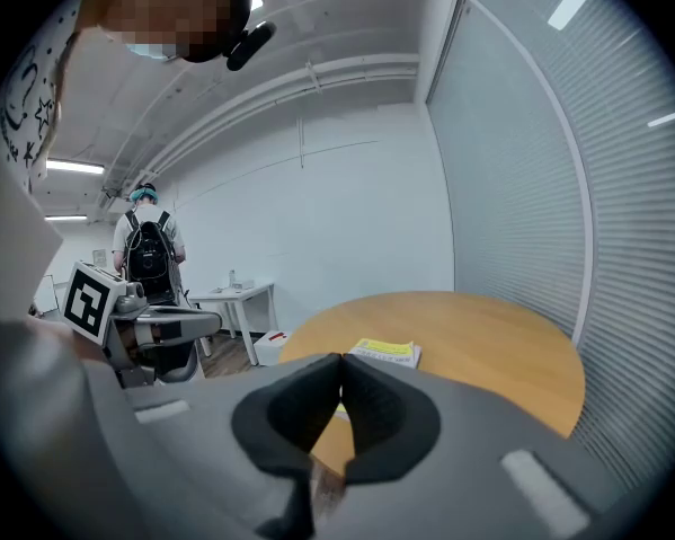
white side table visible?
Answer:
yes
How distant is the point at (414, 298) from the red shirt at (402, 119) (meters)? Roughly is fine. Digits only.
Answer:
can't see any red shirt
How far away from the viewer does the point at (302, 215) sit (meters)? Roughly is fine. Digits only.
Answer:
1.8
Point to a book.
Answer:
(384, 350)
